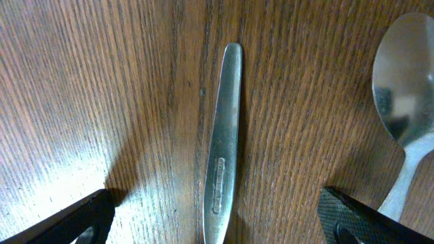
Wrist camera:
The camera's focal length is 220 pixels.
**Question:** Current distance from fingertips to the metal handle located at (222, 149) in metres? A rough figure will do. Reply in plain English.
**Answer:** Distance from the fingertips to the metal handle located at (222, 149): 0.03 meters.

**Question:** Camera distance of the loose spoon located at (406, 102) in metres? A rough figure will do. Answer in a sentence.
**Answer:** Looking through the camera, the loose spoon located at (406, 102) is about 0.07 meters away.

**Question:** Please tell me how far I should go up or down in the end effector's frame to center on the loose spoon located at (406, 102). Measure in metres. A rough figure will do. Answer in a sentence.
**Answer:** The up/down move of the end effector in its own frame that lines it up with the loose spoon located at (406, 102) is 0.05 meters up.

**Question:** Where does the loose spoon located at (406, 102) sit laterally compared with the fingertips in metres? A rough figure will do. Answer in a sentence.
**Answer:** In the left-right direction, the loose spoon located at (406, 102) is displaced from the claw by 0.06 meters right.

